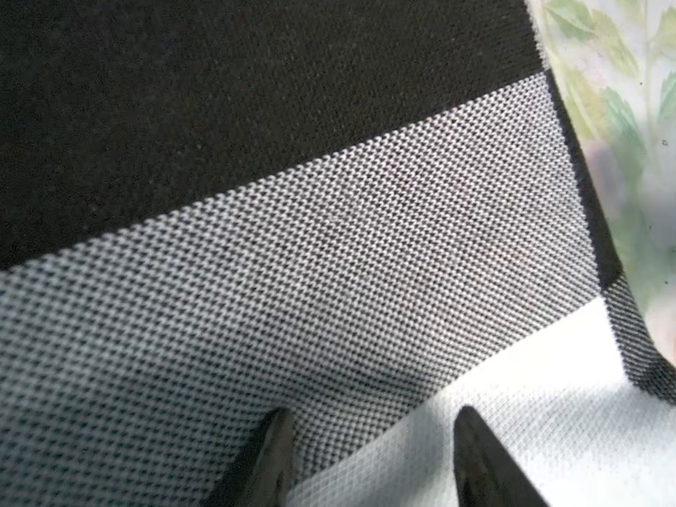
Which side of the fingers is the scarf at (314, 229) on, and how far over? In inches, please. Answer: left by 0.5 inches
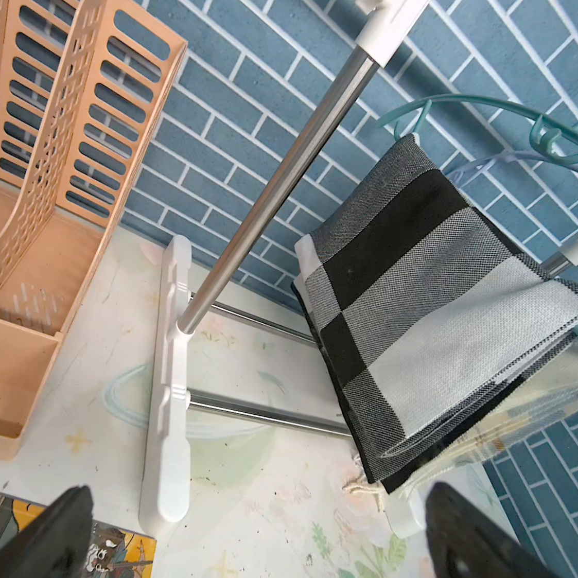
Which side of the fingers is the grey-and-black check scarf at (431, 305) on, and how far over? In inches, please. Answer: right by 7.2 inches
